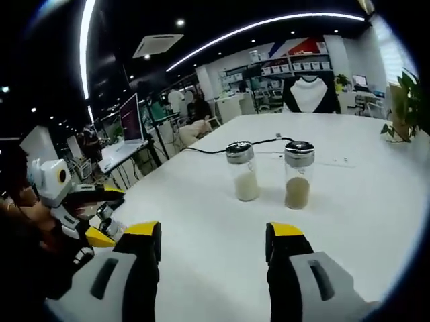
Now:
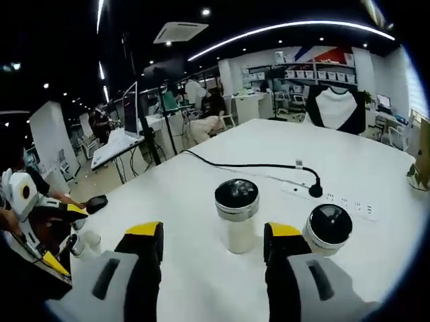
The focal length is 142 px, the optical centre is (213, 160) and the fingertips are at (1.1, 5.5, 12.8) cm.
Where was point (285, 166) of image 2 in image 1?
[269, 140]
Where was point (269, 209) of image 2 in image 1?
[263, 175]
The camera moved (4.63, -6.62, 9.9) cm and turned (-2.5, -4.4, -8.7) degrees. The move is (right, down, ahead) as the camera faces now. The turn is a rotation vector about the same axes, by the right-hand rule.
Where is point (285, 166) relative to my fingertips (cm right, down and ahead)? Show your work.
Same point in image 1: (269, 140)
Lens distortion: too large to triangulate
Estimated depth ≈ 31.1 cm
Right of the camera ≈ 17.5 cm
Down from the camera ≈ 1.5 cm
From the fingertips = (right, down, depth) - fingertips = (17.5, 1.5, 31.1) - (1.1, 5.5, 12.8) = (16.4, -4.0, 18.3) cm
Between the fingers? no
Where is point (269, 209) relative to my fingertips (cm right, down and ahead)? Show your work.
Same point in image 1: (263, 175)
Lens distortion: too large to triangulate
Estimated depth ≈ 27.2 cm
Right of the camera ≈ 11.8 cm
Down from the camera ≈ 10.5 cm
From the fingertips = (right, down, depth) - fingertips = (11.8, 10.5, 27.2) - (1.1, 5.5, 12.8) = (10.7, 5.0, 14.4) cm
Between the fingers? no
